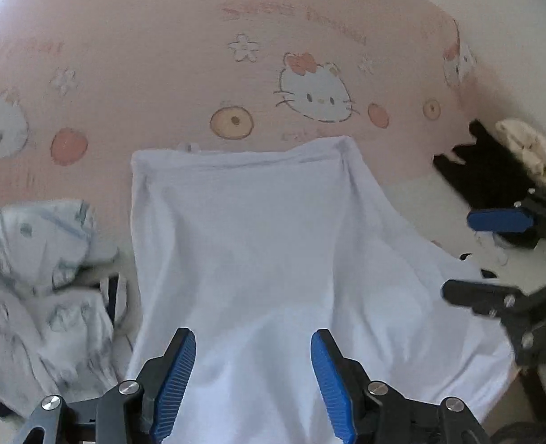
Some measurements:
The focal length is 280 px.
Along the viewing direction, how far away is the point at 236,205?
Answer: Approx. 31.2 centimetres.
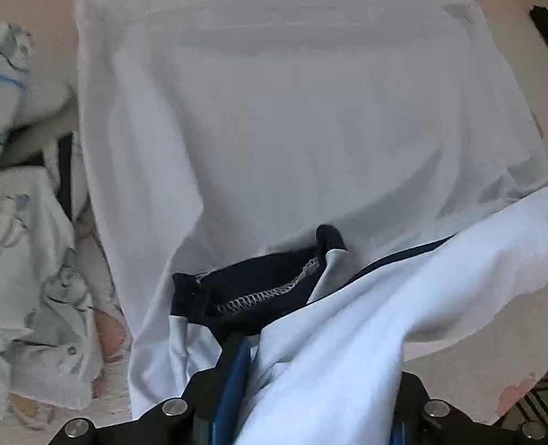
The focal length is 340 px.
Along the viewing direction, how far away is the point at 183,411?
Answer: Approx. 7.4 centimetres.
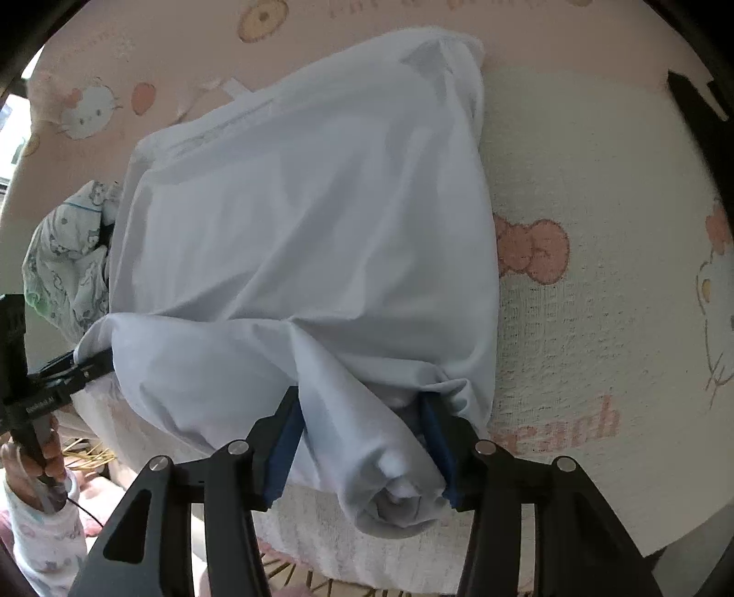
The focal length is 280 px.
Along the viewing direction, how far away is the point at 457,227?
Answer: Approx. 11.7 centimetres.
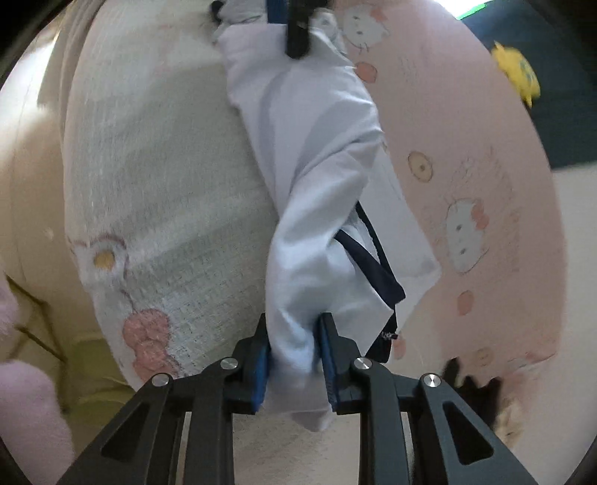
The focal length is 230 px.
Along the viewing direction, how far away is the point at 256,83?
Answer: Approx. 14.6 centimetres.
